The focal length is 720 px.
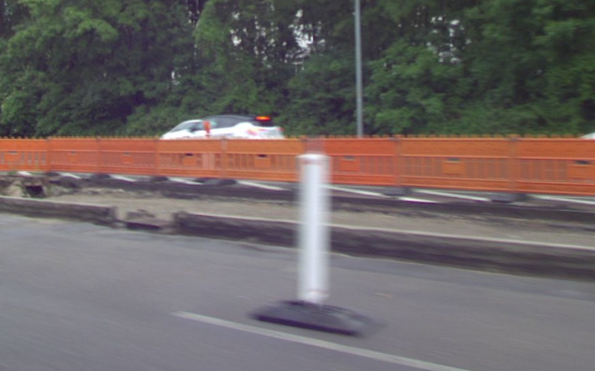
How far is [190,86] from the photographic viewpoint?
3821 cm

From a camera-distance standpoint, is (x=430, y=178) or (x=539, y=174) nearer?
(x=539, y=174)

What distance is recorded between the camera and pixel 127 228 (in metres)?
11.3

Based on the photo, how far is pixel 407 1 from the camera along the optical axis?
2983 centimetres

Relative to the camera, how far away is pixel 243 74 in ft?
113

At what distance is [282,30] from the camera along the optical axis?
39.9 meters

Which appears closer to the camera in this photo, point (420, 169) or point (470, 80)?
point (420, 169)

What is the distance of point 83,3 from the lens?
4026cm

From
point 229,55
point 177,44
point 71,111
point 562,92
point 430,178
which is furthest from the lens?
point 71,111

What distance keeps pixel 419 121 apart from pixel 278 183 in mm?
13659

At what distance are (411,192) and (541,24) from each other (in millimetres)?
12410

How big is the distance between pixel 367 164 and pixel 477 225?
317 centimetres

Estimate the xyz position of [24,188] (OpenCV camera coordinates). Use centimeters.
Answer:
(-728, 12, 1847)

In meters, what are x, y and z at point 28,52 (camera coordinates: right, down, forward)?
(-17.61, -8.39, 44.72)

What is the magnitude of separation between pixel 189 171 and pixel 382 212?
5743mm

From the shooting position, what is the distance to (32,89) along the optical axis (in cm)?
4507

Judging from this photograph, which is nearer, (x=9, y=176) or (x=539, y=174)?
(x=539, y=174)

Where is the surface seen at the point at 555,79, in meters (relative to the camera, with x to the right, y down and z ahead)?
(8.35, -3.45, 25.09)

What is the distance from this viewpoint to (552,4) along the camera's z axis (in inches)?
958

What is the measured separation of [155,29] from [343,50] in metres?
10.4

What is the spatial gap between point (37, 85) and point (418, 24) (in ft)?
85.4

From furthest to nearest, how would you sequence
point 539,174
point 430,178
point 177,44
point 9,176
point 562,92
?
point 177,44 → point 562,92 → point 9,176 → point 430,178 → point 539,174

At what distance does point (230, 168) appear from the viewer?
1666 centimetres
